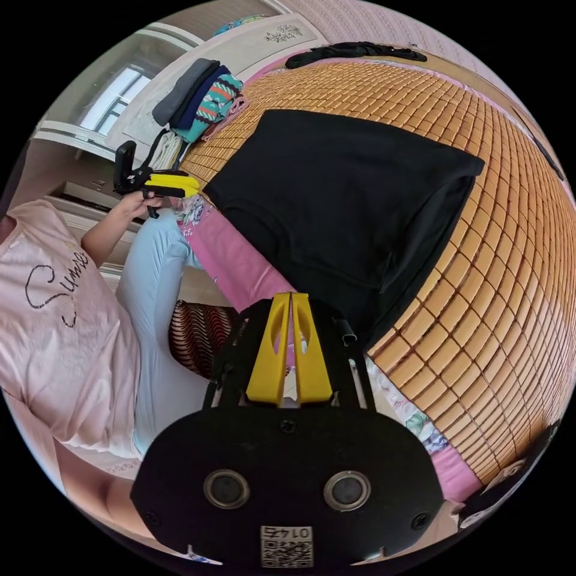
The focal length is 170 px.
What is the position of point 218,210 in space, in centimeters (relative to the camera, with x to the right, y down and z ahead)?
(-15.3, -18.5, 33.3)

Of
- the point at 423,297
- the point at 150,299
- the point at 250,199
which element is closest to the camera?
the point at 423,297

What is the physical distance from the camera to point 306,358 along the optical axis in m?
0.071

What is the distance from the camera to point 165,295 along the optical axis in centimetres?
38.1

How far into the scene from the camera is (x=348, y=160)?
0.632 ft

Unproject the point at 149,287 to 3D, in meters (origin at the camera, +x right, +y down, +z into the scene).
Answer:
(-0.351, -0.016, 0.345)

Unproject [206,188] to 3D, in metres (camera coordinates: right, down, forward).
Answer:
(-0.214, -0.279, 0.364)

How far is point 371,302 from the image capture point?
164mm

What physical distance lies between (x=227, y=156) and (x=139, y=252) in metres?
0.360

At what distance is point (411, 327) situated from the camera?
14.8 centimetres

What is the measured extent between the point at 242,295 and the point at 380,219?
9.12 inches

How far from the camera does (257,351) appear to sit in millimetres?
74

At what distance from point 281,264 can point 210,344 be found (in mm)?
362

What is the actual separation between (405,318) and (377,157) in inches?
8.80

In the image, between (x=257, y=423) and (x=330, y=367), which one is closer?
(x=257, y=423)

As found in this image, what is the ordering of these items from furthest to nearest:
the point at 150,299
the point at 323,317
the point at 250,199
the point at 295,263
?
the point at 150,299
the point at 250,199
the point at 295,263
the point at 323,317

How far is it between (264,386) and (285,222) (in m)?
0.217

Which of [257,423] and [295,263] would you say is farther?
[295,263]

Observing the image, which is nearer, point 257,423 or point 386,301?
point 257,423

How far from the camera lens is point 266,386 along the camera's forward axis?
60 mm

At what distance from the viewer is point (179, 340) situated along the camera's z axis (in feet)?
1.264

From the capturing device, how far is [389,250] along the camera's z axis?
0.159 meters

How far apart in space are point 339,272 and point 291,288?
6.9 cm
